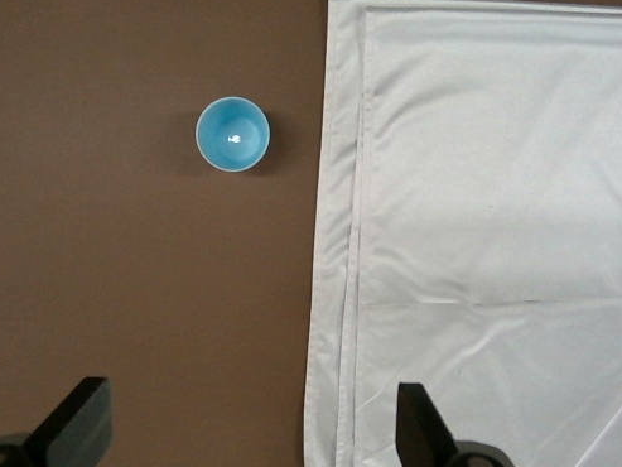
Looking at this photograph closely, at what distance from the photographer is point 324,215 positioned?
0.599 m

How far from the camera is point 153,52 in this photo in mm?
562

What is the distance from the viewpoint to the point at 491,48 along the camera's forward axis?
0.587 metres

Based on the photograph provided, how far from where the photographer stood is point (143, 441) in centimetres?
61.8

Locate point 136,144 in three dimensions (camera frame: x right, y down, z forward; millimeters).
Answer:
(-209, -107, 574)

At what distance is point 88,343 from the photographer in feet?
1.961

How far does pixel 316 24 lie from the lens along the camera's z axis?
57.2 cm

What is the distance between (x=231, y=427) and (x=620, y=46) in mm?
670

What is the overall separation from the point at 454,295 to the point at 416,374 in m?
0.110

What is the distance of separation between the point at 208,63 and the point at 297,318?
0.327 meters

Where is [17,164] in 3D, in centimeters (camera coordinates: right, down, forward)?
(-35.4, -8.3, 56.5)

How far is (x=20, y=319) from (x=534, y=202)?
65.2 cm

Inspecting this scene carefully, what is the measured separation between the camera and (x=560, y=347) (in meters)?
0.641

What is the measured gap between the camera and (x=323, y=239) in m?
0.602

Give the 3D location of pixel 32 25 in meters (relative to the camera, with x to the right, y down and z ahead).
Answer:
(-0.328, -0.244, 0.548)

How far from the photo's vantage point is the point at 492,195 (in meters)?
0.610

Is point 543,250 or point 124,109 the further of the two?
point 543,250

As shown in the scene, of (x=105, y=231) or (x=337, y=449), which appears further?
(x=337, y=449)

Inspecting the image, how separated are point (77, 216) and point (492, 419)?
0.583m

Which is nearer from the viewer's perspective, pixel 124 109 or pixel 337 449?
pixel 124 109

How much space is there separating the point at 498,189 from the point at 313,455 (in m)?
0.408
